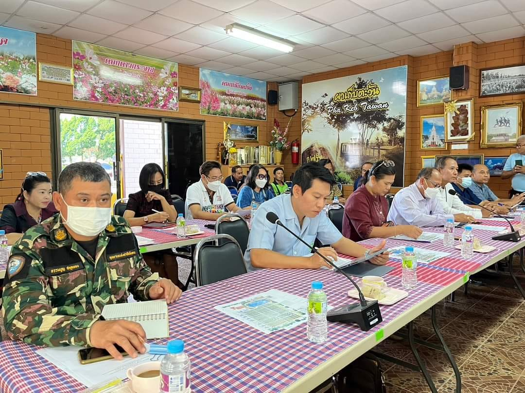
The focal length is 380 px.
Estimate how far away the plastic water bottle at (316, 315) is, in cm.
123.7
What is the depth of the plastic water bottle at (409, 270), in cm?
182.0
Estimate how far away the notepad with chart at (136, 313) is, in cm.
135.4
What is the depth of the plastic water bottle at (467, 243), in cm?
241.0
